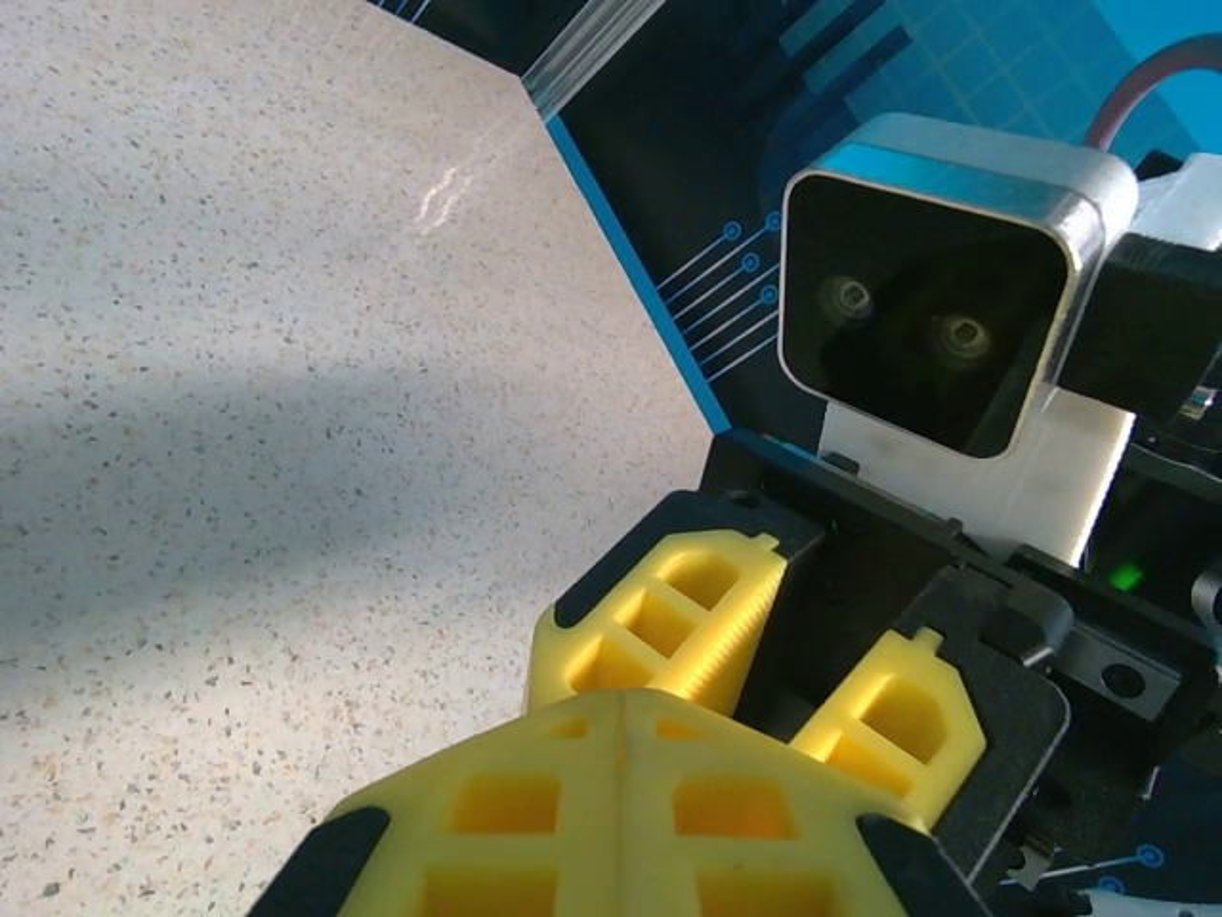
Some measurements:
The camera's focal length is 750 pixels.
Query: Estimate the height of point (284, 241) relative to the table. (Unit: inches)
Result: 0.0
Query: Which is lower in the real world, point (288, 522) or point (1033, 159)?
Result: point (288, 522)
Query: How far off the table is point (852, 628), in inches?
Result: 8.6
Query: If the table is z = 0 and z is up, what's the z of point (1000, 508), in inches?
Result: 9.8
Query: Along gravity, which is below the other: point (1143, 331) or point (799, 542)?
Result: point (799, 542)
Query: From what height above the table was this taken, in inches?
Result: 10.7
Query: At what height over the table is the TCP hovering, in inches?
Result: 8.2
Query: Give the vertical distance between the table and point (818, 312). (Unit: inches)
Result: 9.6
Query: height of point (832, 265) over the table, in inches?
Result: 9.9
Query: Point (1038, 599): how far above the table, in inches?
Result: 9.8
